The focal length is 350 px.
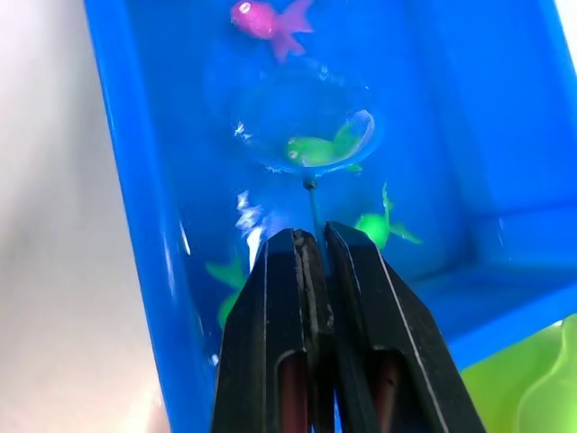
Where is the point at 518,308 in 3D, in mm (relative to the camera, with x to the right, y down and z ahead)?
(84, 35, 127)

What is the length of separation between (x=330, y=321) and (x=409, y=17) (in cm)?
20.2

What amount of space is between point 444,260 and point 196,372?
0.496ft

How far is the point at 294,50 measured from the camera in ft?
0.58

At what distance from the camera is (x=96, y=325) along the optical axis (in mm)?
143

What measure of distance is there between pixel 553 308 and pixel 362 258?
0.11m

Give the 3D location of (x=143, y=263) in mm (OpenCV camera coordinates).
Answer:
(-35, 12, 85)

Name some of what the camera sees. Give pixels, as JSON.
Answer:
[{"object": "net", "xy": [310, 131]}]

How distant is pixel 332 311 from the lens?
2.64 inches

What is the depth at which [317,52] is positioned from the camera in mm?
180

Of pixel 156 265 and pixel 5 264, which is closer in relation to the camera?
pixel 156 265

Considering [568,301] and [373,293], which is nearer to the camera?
[373,293]

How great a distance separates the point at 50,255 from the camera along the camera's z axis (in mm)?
141

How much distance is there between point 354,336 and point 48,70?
167 millimetres

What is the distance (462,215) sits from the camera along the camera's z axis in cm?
20.0

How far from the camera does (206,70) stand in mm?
162

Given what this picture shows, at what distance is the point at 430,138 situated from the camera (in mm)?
196

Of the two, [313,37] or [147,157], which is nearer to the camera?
[147,157]
